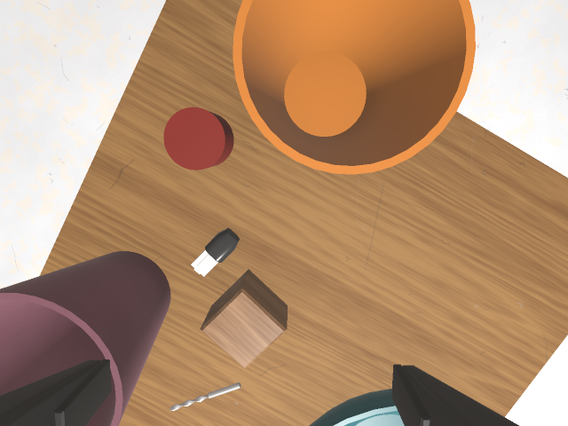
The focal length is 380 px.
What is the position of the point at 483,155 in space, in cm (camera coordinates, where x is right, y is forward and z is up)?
(12.7, 24.0, 3.6)

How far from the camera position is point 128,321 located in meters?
0.181

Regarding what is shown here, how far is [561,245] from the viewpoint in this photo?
0.818 ft

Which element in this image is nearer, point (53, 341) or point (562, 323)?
point (53, 341)

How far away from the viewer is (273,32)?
16.0 cm

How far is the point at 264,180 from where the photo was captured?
24.6cm

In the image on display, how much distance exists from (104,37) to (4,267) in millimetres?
170

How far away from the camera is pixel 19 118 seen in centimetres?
24.2

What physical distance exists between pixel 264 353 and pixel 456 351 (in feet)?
0.442

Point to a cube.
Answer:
(246,319)

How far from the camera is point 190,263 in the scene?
25.7 centimetres

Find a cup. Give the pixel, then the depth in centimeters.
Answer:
(352,76), 22.9 centimeters

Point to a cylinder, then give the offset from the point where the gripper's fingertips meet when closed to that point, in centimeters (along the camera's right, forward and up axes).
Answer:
(198, 138), offset (-3.8, 9.7, 9.1)

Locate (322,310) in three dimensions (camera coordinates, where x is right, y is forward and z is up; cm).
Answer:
(2.7, 26.1, -6.7)

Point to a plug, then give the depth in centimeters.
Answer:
(216, 251), 24.0 centimeters

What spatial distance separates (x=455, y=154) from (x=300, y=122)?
3.98 inches

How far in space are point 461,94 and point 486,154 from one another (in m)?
0.132

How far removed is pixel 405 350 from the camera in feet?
0.870

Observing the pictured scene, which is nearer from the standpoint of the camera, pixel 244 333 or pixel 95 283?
pixel 95 283

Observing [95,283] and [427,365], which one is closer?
[95,283]

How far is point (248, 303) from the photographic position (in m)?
0.222
